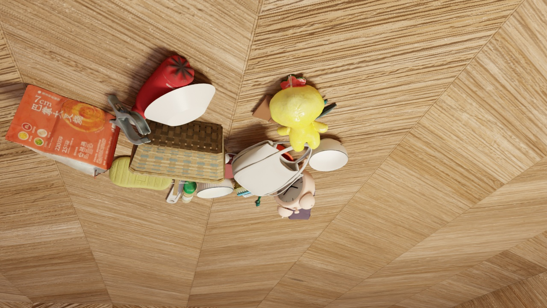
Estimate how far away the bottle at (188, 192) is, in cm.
130.1
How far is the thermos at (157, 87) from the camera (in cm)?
91.4
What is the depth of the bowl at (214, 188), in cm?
126.3
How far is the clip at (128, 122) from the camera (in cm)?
92.9
